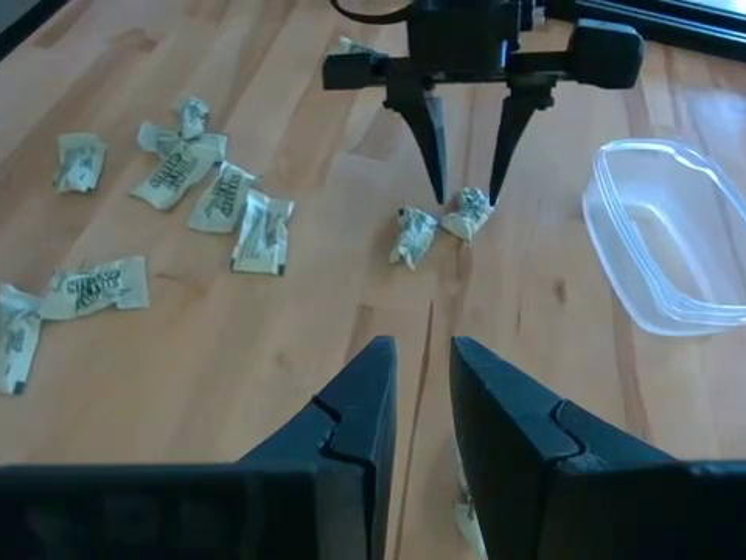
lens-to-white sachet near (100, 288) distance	284 mm.
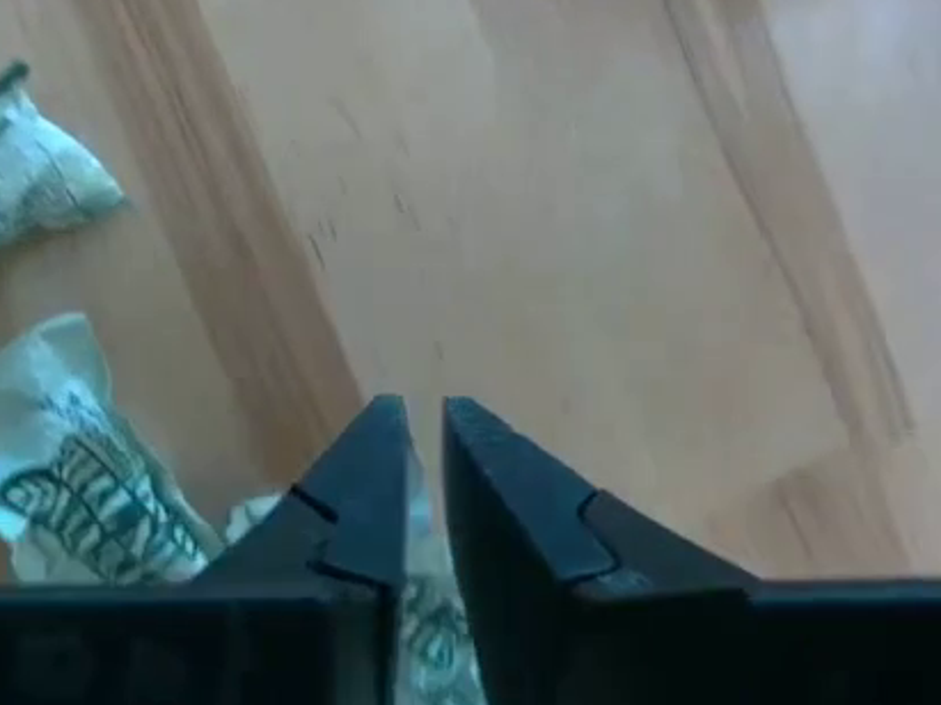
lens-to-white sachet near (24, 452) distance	102 mm.
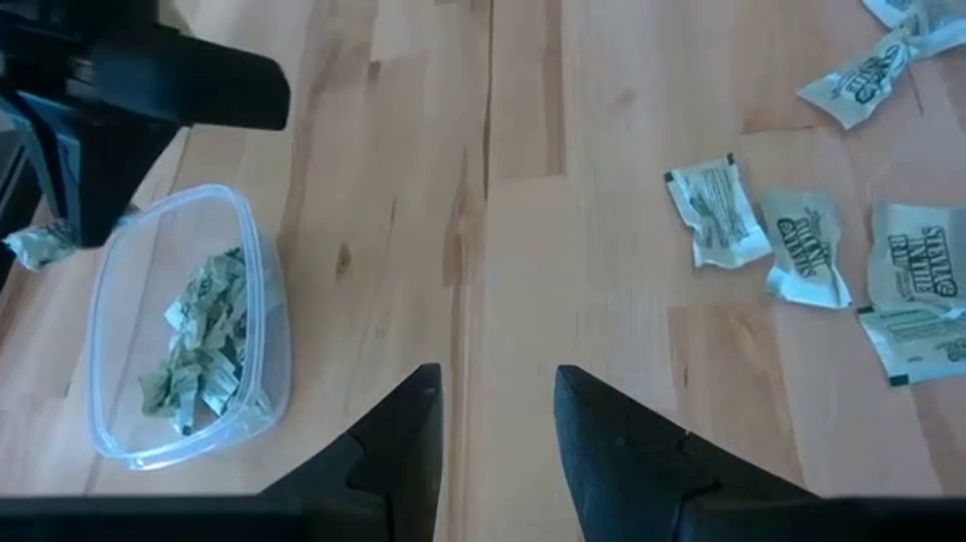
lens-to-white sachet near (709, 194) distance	254 mm.
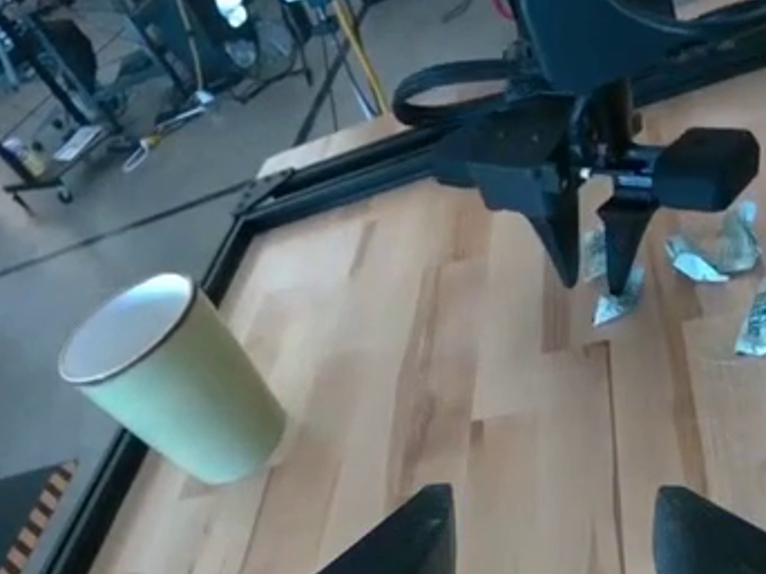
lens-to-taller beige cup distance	412 mm.
